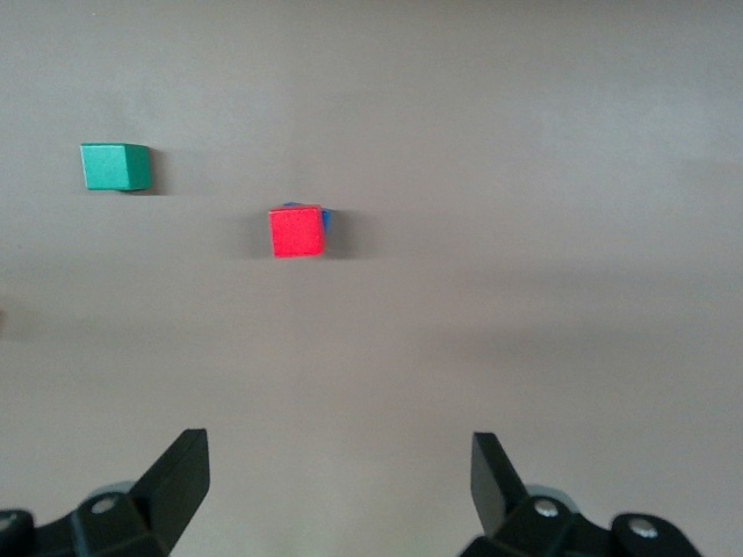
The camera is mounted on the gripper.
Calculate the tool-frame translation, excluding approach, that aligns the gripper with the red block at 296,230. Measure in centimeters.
Left by 7 cm, up by 8 cm
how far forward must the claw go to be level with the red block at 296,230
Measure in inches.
12 in
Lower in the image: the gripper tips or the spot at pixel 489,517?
The spot at pixel 489,517
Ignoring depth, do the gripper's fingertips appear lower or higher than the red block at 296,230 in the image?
Lower
